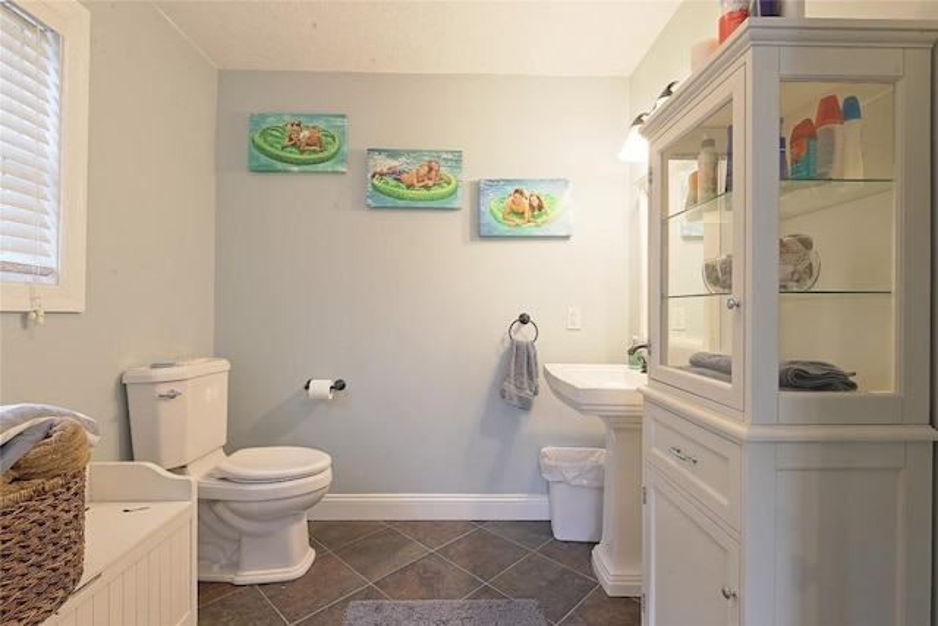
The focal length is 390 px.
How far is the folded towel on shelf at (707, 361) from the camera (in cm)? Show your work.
Edge pixels: (688, 357), (731, 366)
Real size ≈ 10.5 cm
Apparent size = √((731 − 688)² + (366 − 357)²) = 44 px
Distance from the camera = focal length × real size / apparent size = 390 × 10.5 / 44 = 93.1 cm
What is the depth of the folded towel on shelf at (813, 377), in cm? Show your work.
Edge pixels: (779, 375), (855, 375)
Real size ≈ 15.5 cm
Apparent size = 855 − 779 = 76 px
Distance from the camera = focal length × real size / apparent size = 390 × 15.5 / 76 = 79.5 cm
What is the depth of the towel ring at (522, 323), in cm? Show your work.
Edge pixels: (507, 331), (539, 331)
Real size ≈ 17.0 cm
Apparent size = 539 − 507 = 32 px
Distance from the camera = focal length × real size / apparent size = 390 × 17.0 / 32 = 207.2 cm
